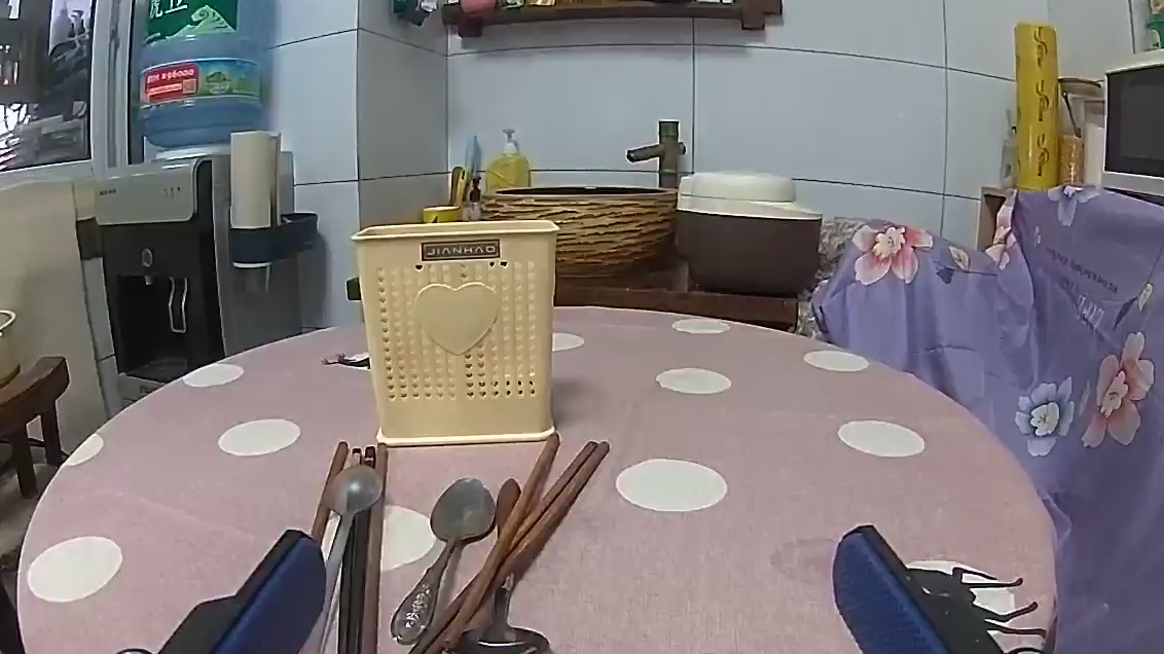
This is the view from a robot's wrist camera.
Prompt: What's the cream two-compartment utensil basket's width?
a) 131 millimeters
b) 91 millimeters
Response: a

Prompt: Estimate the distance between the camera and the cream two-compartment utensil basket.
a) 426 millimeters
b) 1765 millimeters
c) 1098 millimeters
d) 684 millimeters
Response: a

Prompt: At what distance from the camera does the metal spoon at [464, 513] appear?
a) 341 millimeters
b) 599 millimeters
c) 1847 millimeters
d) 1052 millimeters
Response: a

